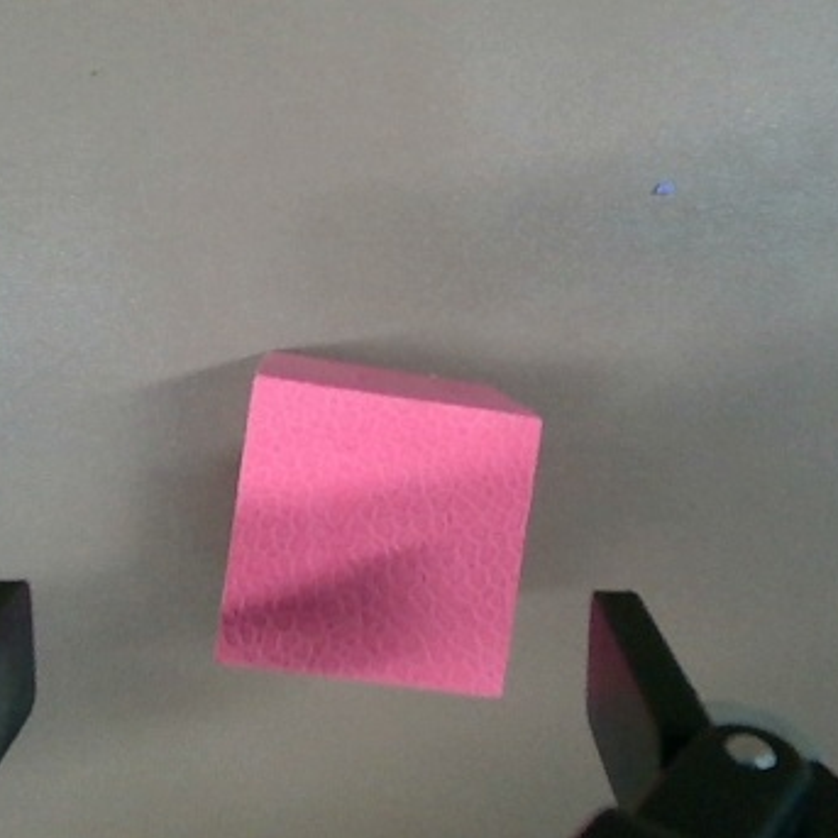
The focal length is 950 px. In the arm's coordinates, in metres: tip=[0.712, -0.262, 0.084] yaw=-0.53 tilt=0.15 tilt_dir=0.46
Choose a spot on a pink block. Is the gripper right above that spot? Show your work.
Pink block: pixel (382, 480)
Where the gripper would land: (310, 596)
Offset right in the image ≈ 0.015 m
Offset up in the image ≈ 0.022 m
Image right, in the arm's axes = (cos(yaw), sin(yaw)) = (cos(-0.53), sin(-0.53)) = (0.863, -0.506)
Image up, in the arm's axes = (-sin(yaw), cos(yaw)) = (0.506, 0.863)
Move = offset right · image right + offset up · image up = 0.015 · (0.863, -0.506) + 0.022 · (0.506, 0.863) = (0.024, 0.011) m
Target = tip + move = (0.712, -0.262) + (0.024, 0.011) = (0.736, -0.251) m
Length of the move = √(0.024² + 0.011²) = 0.026 m
Lined up (within 0.02 m)? 0.026 ≥ 0.02, so no
